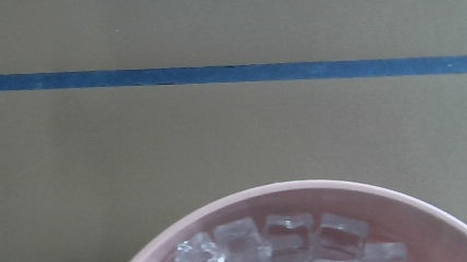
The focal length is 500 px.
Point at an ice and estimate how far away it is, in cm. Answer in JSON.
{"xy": [286, 232], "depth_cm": 25.2}
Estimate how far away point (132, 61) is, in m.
0.306
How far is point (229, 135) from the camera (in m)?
0.301
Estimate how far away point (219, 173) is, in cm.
30.2
